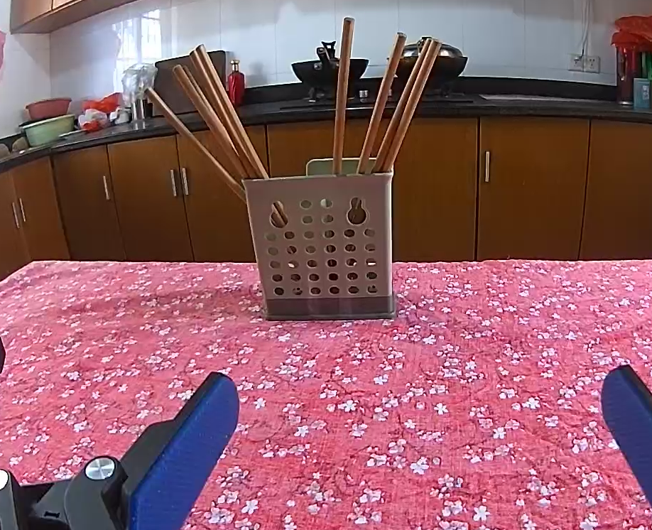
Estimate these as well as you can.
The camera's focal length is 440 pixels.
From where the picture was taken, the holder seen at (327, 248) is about 402 mm away.
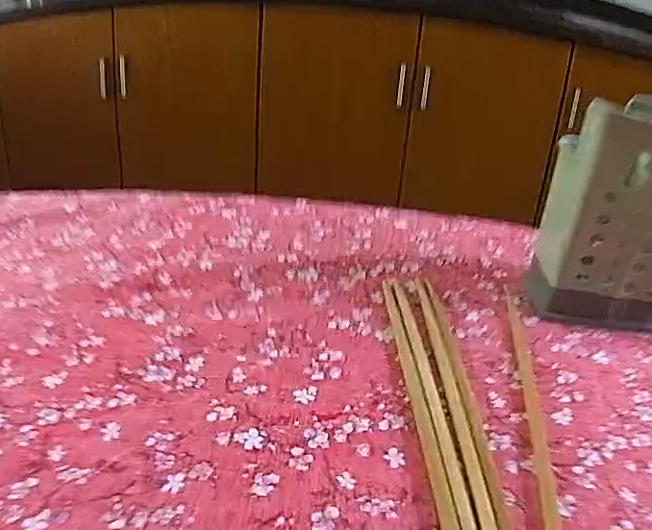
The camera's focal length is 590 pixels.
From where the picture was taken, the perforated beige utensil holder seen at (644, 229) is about 322 mm away.
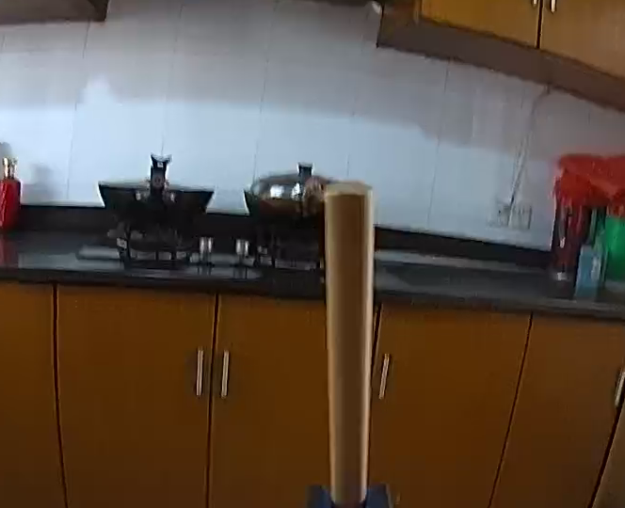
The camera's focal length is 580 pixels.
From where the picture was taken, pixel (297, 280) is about 1344 mm away.
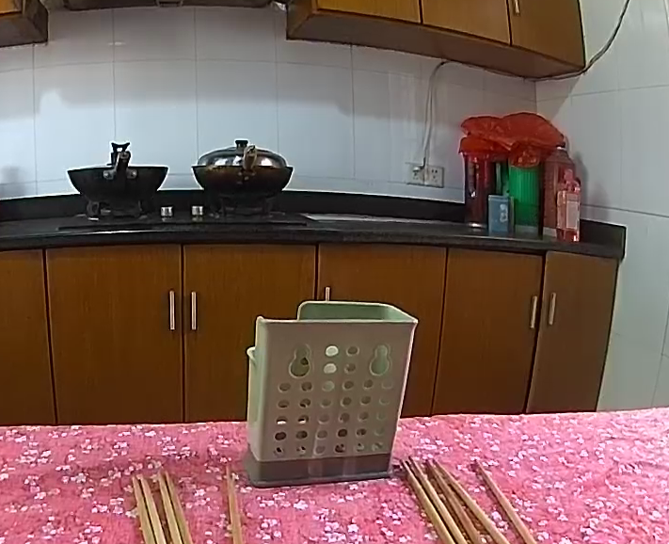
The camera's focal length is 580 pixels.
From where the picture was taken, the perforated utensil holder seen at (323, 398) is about 462 mm away.
